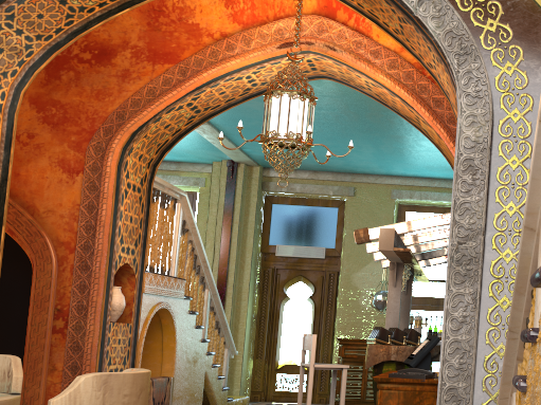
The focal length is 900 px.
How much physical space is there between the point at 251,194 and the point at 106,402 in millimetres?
14749

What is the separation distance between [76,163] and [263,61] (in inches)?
84.6

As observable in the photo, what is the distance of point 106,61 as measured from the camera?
10.6 m

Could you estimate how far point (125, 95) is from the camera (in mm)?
10534

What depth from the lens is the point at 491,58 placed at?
6.59m

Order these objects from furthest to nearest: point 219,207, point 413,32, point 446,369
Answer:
point 219,207 > point 413,32 > point 446,369

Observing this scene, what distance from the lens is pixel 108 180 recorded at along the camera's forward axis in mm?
10362

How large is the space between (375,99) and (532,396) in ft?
27.5

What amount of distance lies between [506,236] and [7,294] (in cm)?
666

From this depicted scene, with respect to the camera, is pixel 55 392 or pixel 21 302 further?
pixel 21 302

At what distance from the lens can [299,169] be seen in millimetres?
18013

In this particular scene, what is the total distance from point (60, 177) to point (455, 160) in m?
5.27

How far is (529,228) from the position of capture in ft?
13.1

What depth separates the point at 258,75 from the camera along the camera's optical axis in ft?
35.5

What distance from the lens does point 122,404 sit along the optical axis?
3184 millimetres

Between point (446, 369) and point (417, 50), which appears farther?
point (417, 50)

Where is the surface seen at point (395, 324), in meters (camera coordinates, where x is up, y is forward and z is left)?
(-1.60, 12.07, -1.59)

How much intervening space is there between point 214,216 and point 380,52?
8.42m

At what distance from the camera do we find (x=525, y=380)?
3.30m

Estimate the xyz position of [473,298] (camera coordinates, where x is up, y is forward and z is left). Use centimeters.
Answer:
(-67, 627, -138)

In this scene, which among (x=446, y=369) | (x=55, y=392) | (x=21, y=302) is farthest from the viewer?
(x=21, y=302)

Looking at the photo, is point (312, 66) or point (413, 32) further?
point (312, 66)

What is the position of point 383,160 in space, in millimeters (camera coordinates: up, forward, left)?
(766, 16216, -1894)
